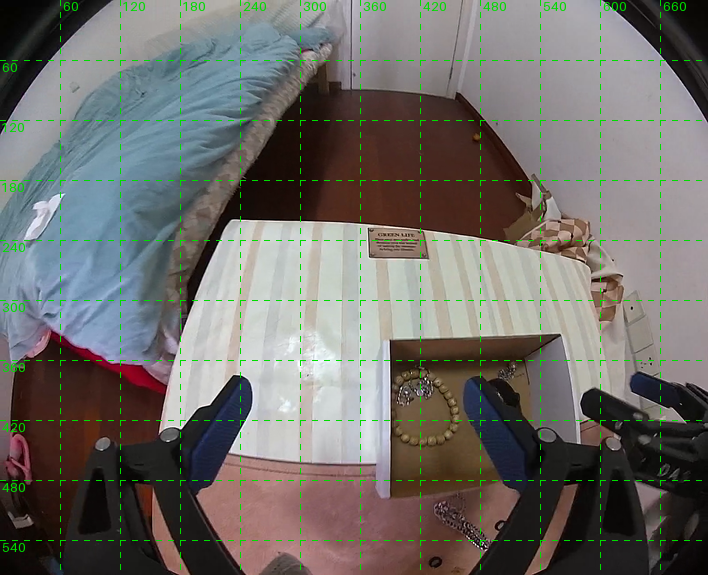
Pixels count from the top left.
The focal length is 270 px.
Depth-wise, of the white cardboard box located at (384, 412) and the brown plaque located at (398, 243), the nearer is the white cardboard box.
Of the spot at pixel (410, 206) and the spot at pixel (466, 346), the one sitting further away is the spot at pixel (410, 206).
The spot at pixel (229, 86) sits 0.410 meters from the camera.
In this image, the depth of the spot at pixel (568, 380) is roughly 0.184 meters.
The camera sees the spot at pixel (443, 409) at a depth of 0.241 meters.
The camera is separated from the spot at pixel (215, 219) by 0.426 meters.
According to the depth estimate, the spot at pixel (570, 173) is 0.736 meters from the camera.
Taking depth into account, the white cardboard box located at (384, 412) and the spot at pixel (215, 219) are 0.431 meters apart.
